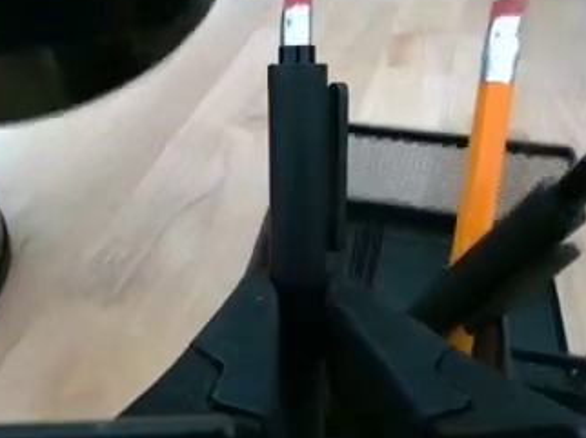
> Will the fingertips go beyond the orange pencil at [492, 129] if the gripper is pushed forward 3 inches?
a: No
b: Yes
b
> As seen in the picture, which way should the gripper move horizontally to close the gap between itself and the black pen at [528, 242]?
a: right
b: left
a
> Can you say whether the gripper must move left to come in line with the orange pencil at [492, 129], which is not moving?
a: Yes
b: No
b
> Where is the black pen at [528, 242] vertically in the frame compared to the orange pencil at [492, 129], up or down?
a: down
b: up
a
